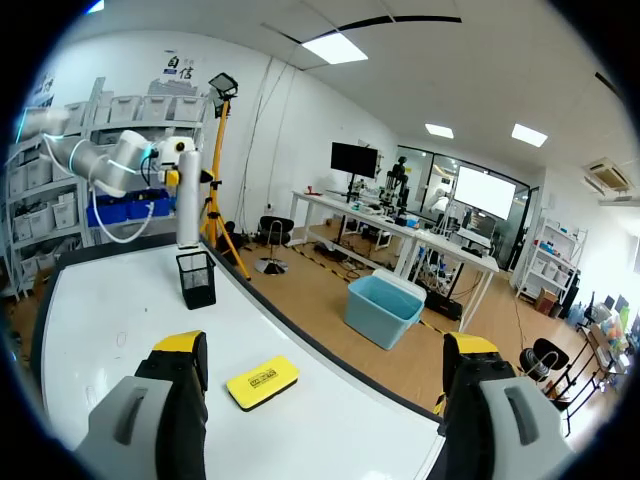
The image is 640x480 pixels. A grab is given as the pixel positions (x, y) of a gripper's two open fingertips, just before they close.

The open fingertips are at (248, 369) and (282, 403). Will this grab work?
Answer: Yes

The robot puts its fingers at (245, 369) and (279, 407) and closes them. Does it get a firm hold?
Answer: Yes

